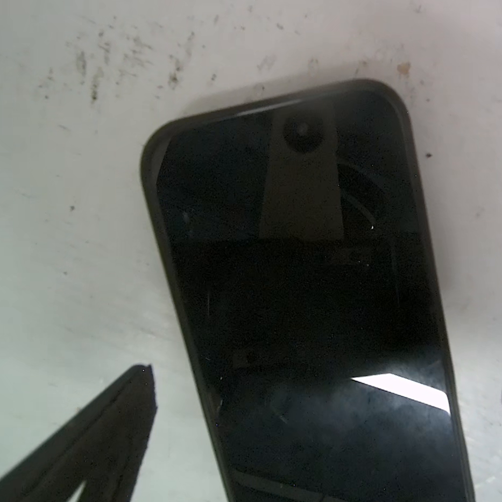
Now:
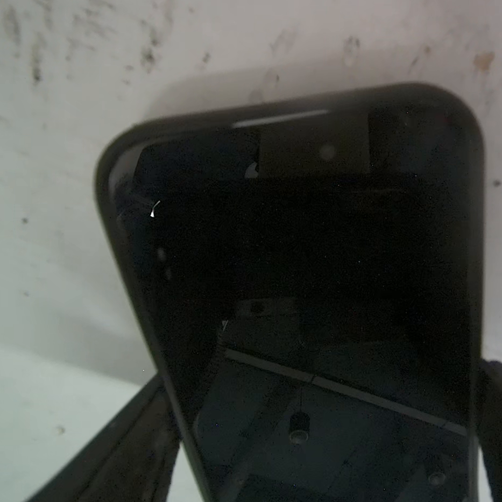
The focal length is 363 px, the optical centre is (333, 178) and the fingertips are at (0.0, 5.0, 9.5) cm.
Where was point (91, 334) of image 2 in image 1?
[113, 312]
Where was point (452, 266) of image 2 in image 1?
[407, 222]
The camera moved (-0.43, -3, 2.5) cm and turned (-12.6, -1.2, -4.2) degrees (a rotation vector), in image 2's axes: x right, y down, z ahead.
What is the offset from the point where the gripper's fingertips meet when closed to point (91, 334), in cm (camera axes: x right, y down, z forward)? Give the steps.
Same point in image 1: (113, 312)
Lens distortion: small
Without the rotation = (113, 312) rotated by (12.6, 1.2, 4.2) degrees = (128, 211)
Shift in y = 211 - 334 = -123 px
Pixels from centre = 211 - 178 = 33 px
Depth = (focal length × move down - pixels from centre × move ahead) / shift = (363 × (-3) - 33 × 2.5) / (-123) = (-1089 - 82.5) / (-123) = -1171.5 / (-123) = 9.5 cm
Right of the camera ≈ -6.3 cm
Down from the camera ≈ 3.9 cm
From the fingertips = (right, down, depth) - fingertips = (-6.3, 3.9, 9.5) - (0.0, 5.0, 9.5) = (-6.3, -1.1, 0.0) cm
Would closing now pinch that exact spot? no
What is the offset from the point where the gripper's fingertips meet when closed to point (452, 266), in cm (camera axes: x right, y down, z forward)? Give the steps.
Same point in image 1: (407, 222)
Lens distortion: small
Without the rotation = (407, 222) rotated by (12.6, 1.2, 4.2) degrees = (414, 148)
Shift in y = 148 - 266 = -118 px
Pixels from centre = 148 - 178 = -30 px
Depth = (focal length × move down - pixels from centre × move ahead) / shift = (363 × (-3) - (-30) × 2.5) / (-118) = (-1089 - (-75)) / (-118) = -1014 / (-118) = 8.6 cm
Right of the camera = (x - centre x) × depth / focal length = (452 - 333) × 8.6 / 363 = 2.8 cm
Down from the camera = (y - centre y) × depth / focal length = (266 - 178) × 8.6 / 363 = 2.1 cm
From the fingertips = (right, down, depth) - fingertips = (2.8, 2.1, 8.6) - (0.0, 5.0, 9.5) = (2.8, -2.9, -0.9) cm
Would closing now pinch that exact spot? no
